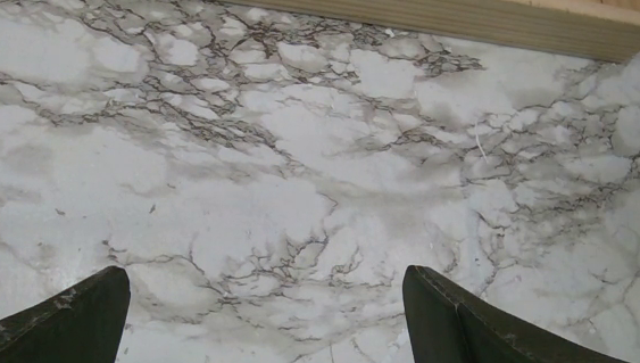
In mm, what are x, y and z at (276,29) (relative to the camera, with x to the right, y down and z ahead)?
(-34, -117, 386)

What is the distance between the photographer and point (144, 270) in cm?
30.1

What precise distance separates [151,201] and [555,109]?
0.356m

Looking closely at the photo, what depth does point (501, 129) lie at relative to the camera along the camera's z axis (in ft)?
1.401

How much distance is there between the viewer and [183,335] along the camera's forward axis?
0.296 metres

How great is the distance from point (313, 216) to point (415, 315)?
21.4 centimetres

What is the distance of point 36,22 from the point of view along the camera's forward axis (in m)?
0.327

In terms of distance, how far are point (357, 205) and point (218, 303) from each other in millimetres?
122

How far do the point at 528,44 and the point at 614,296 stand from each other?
0.751 ft

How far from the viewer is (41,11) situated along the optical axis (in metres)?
0.330

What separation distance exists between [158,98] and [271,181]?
96 mm

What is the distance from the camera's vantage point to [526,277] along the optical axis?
1.281 ft

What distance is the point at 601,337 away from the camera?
1.301ft

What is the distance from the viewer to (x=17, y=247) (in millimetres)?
281

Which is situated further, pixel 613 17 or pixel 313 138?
pixel 613 17

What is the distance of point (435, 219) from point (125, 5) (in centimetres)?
27.6

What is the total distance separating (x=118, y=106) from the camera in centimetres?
32.7

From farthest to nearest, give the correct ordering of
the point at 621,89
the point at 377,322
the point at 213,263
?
1. the point at 621,89
2. the point at 377,322
3. the point at 213,263

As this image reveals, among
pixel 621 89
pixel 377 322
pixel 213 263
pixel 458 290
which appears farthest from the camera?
pixel 621 89

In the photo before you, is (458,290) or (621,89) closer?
(458,290)

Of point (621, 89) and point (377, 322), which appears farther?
point (621, 89)

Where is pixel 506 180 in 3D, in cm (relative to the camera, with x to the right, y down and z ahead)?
(15.2, 0.0, 41.3)

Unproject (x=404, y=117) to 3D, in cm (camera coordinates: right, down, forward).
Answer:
(6.6, -5.0, 39.9)
